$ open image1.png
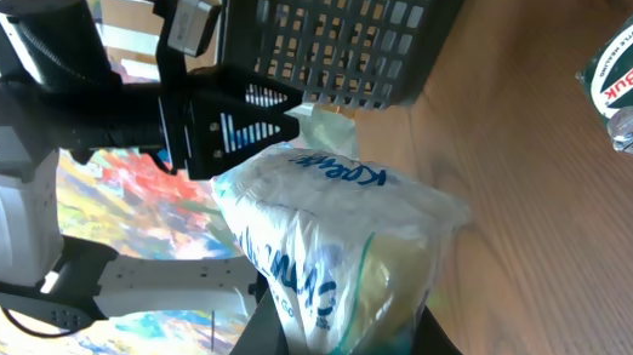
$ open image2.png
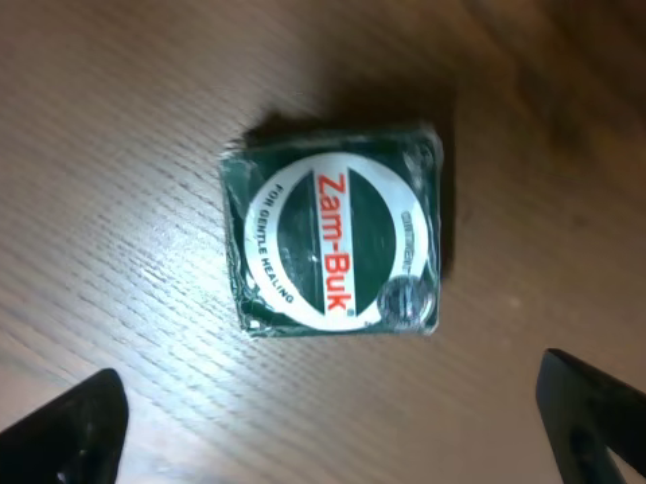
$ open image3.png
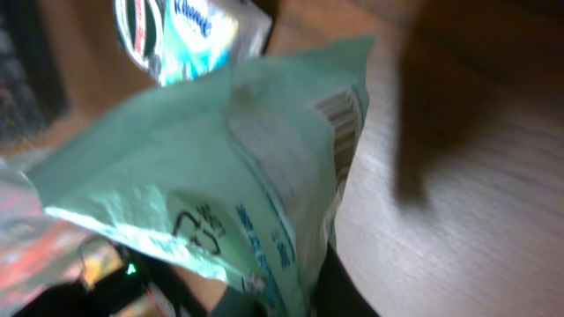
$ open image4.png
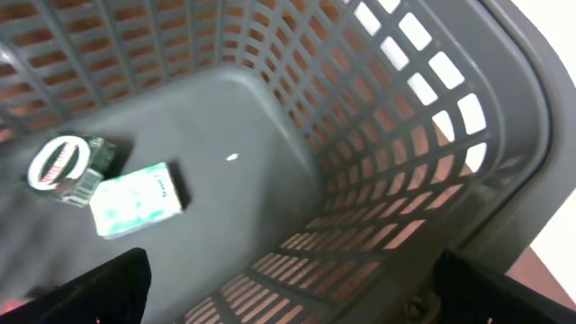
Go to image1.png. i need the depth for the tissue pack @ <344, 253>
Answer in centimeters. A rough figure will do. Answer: 7cm
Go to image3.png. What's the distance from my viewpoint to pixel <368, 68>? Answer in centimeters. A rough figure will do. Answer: 12cm
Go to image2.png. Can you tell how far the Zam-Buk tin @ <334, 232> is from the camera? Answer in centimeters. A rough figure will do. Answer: 12cm
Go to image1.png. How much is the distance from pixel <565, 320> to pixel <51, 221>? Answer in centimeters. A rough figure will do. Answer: 47cm
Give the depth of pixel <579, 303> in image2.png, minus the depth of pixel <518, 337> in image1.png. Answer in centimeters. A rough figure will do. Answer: -11cm
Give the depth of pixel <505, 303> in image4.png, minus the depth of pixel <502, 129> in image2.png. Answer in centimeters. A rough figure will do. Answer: -8cm
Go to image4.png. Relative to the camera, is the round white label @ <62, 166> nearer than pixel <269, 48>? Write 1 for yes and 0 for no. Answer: 1
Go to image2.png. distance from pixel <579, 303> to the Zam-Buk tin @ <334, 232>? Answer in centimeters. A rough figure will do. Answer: 10cm
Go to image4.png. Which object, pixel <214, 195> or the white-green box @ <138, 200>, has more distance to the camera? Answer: pixel <214, 195>
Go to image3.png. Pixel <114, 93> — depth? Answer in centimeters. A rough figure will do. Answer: 31cm
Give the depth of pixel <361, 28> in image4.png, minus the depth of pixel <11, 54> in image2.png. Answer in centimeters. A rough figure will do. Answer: 8cm
